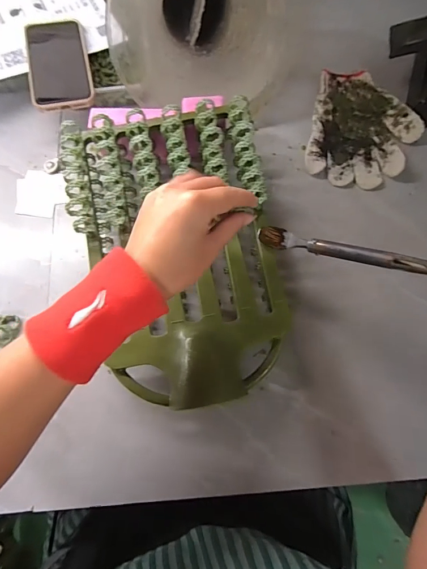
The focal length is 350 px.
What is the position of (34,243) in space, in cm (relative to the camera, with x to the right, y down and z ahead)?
(-23.3, -5.3, 44.9)

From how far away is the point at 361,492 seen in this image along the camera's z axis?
1.186m

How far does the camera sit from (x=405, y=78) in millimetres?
562

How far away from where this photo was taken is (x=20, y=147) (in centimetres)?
49.3

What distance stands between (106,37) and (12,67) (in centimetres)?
14.5

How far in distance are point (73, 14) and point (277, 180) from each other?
390 mm

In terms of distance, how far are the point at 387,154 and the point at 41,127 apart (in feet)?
1.622

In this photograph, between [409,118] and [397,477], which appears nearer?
[397,477]

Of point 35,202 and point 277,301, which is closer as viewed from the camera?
point 277,301

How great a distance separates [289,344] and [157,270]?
0.211 m

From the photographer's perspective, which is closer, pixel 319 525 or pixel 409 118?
pixel 319 525

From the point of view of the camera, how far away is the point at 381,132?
493mm

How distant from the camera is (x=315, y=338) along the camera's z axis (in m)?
0.405

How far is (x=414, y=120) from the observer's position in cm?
48.6

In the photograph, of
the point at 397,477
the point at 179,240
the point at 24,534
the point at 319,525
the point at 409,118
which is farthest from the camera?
the point at 24,534

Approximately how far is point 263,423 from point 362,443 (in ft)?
0.352

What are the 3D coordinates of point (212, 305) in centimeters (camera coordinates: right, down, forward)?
(-0.1, 2.2, 36.5)

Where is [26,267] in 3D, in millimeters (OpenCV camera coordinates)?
(-238, -21, 441)

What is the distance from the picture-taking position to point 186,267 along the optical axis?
0.275m

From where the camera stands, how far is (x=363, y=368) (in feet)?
1.304

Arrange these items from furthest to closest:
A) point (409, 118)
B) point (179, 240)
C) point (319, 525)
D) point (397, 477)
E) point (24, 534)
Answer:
point (24, 534) → point (409, 118) → point (319, 525) → point (397, 477) → point (179, 240)

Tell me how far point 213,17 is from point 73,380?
572 millimetres

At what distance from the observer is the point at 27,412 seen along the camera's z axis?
0.784ft
